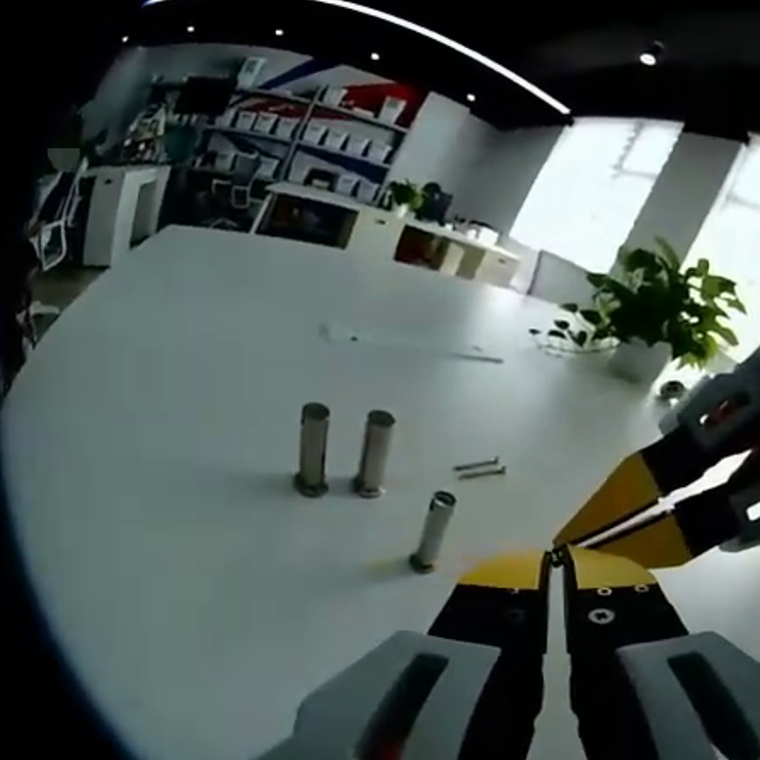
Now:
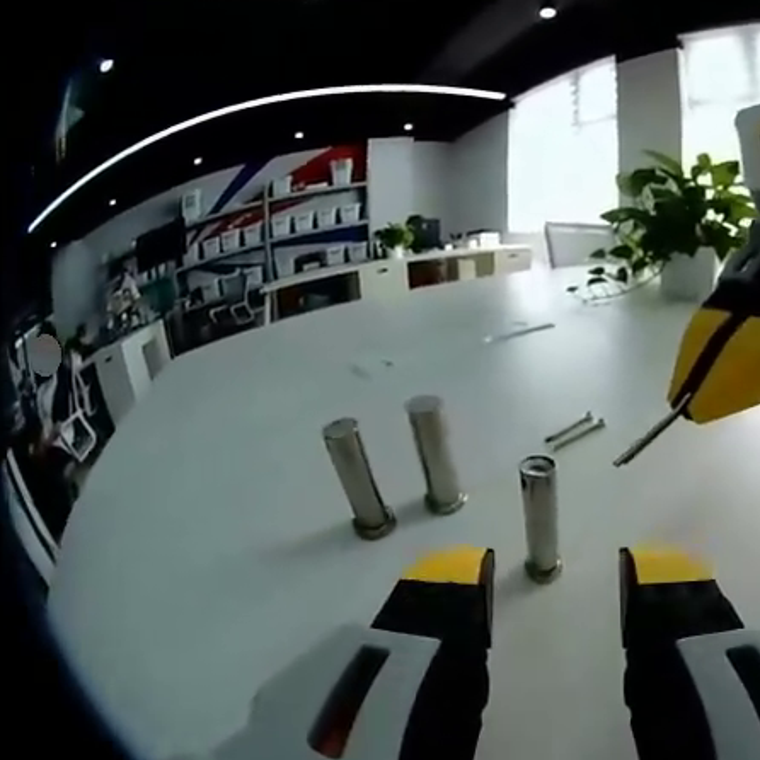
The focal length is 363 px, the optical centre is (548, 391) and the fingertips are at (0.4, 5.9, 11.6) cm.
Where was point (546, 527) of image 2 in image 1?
[436, 538]
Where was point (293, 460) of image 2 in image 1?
[250, 391]
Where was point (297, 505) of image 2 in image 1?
[244, 437]
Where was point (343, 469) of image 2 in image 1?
[306, 437]
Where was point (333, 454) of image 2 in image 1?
[304, 426]
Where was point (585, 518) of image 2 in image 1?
[463, 539]
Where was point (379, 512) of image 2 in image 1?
[318, 477]
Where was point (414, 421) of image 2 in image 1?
[369, 425]
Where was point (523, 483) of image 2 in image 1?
[431, 506]
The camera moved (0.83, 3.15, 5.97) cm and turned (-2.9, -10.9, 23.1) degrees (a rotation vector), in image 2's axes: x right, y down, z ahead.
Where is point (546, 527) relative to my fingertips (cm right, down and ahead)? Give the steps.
Same point in image 1: (436, 538)
Lens distortion: too large to triangulate
Depth ~ 14.0 cm
Right of the camera ~ -0.1 cm
Down from the camera ~ 5.5 cm
Offset = (right, down, depth) - fingertips = (-0.1, 5.5, 14.0) - (0.4, 5.9, 11.6) = (-0.5, -0.4, 2.4) cm
Would closing now pinch that exact spot? no
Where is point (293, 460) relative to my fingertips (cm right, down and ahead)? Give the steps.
Same point in image 1: (250, 391)
Lens distortion: too large to triangulate
Depth ~ 23.0 cm
Right of the camera ~ -20.1 cm
Down from the camera ~ 5.5 cm
Offset = (right, down, depth) - fingertips = (-20.1, 5.5, 23.0) - (0.4, 5.9, 11.6) = (-20.5, -0.4, 11.4) cm
Would closing now pinch that exact spot? no
